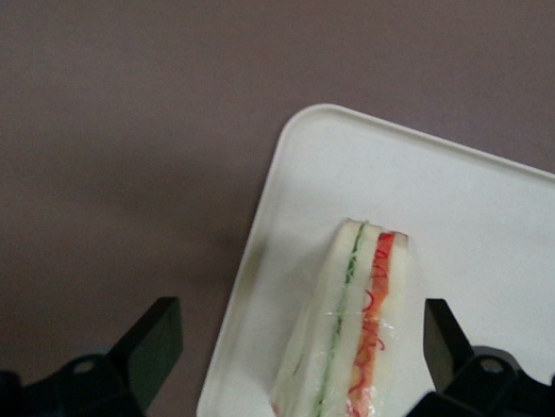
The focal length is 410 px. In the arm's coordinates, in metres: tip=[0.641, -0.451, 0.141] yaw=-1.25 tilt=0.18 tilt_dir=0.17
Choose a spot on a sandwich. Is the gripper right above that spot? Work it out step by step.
Sandwich: at (350, 336)
Going straight down, the gripper lands at: (313, 245)
Offset right in the picture ~ 0.022 m
Offset up in the picture ~ -0.042 m
Picture right, in the arm's axes = (cos(yaw), sin(yaw)) = (cos(-1.25), sin(-1.25)) = (0.315, -0.949)
Picture up, in the arm's axes = (-sin(yaw), cos(yaw)) = (0.949, 0.315)
Move = offset right * picture right + offset up * picture up = 0.022 * (0.315, -0.949) + (-0.042) * (0.949, 0.315) = (-0.033, -0.034) m
Target = tip + move = (0.641, -0.451) + (-0.033, -0.034) = (0.608, -0.485) m
Length of the move = sqrt((-0.033)**2 + (-0.034)**2) = 0.047 m
Lined up (within 0.02 m)? 0.047 >= 0.02, so no
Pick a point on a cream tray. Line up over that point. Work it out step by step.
Cream tray: at (526, 263)
Going straight down, the gripper lands at: (313, 245)
Offset right in the picture ~ 0.159 m
Offset up in the picture ~ -0.016 m
Picture right, in the arm's axes = (cos(yaw), sin(yaw)) = (cos(-1.25), sin(-1.25)) = (0.315, -0.949)
Picture up, in the arm's axes = (-sin(yaw), cos(yaw)) = (0.949, 0.315)
Move = offset right * picture right + offset up * picture up = 0.159 * (0.315, -0.949) + (-0.016) * (0.949, 0.315) = (0.035, -0.156) m
Target = tip + move = (0.641, -0.451) + (0.035, -0.156) = (0.676, -0.607) m
Length of the move = sqrt(0.035**2 + (-0.156)**2) = 0.160 m
Lined up to begin with (within 0.02 m)? 0.160 >= 0.02, so no
